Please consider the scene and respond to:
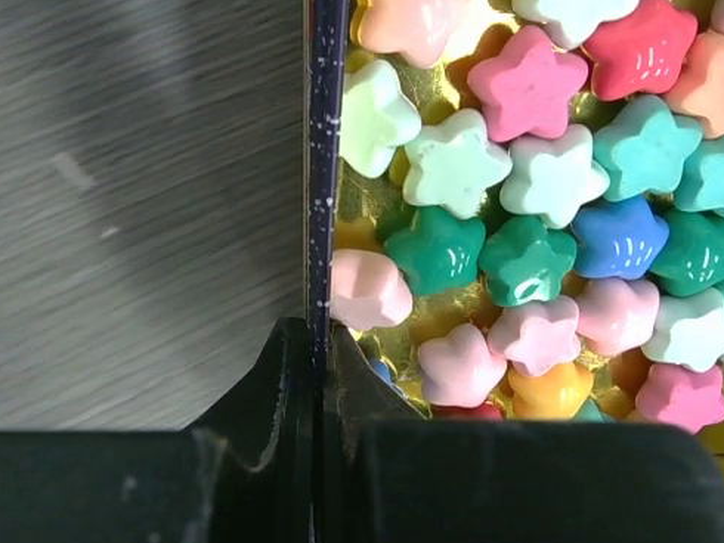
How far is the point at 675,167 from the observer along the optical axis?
0.14 m

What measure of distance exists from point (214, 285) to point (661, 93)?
125 millimetres

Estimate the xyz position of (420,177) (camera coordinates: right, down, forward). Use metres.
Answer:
(0.013, -0.021, 0.130)

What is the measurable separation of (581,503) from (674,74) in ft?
0.43

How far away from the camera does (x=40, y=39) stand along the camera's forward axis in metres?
0.13

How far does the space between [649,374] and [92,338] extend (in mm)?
156

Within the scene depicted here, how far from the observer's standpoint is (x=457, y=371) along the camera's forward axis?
0.15m

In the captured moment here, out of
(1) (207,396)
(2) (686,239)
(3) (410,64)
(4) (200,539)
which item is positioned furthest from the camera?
(1) (207,396)

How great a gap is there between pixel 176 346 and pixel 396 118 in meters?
0.09

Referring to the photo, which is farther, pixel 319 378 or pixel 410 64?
pixel 410 64

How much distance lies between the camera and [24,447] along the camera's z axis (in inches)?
1.28

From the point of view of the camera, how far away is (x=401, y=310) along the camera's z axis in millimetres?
139

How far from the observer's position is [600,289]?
15.2cm

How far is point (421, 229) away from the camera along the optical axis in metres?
0.14

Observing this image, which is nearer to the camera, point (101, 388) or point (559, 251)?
point (559, 251)

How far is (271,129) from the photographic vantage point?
155mm

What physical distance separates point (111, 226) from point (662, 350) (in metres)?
0.15

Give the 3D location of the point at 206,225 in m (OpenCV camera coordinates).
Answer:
(-0.043, -0.013, 0.158)

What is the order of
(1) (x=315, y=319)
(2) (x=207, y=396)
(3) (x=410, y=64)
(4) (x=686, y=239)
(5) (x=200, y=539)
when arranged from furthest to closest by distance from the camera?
(2) (x=207, y=396) > (4) (x=686, y=239) > (3) (x=410, y=64) > (1) (x=315, y=319) > (5) (x=200, y=539)

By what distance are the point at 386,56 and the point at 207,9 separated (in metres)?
0.05

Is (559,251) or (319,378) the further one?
(559,251)

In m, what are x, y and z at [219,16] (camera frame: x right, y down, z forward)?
(-0.035, -0.063, 0.140)

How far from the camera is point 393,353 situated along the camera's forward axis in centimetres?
15.8
